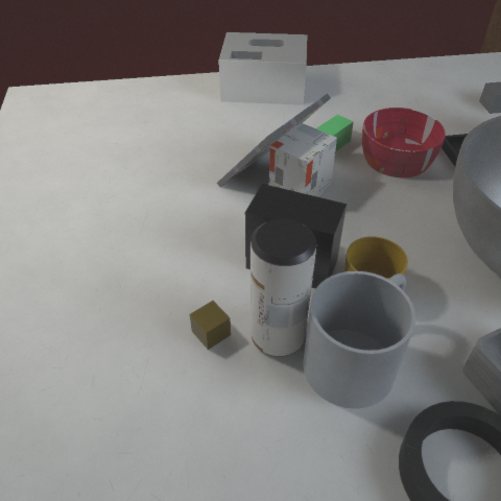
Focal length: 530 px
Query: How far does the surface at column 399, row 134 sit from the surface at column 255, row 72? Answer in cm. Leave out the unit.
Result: 23.2
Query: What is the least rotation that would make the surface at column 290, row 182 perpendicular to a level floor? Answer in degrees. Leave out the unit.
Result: 0
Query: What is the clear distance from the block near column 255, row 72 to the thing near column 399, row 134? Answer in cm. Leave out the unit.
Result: 13.2
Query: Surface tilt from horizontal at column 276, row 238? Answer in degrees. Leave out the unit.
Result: 0
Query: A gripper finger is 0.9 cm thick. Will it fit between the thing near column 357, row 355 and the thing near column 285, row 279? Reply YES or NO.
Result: NO.
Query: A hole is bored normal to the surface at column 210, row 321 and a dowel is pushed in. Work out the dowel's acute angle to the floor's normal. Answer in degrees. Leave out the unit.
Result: 1
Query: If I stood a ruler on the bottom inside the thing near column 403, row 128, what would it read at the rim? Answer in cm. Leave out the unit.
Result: 4.1
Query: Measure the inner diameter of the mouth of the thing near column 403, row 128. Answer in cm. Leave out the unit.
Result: 10.1
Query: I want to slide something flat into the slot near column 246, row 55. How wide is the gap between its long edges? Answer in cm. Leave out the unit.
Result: 2.5
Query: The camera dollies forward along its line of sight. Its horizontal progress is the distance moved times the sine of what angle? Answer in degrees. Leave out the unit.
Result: 45
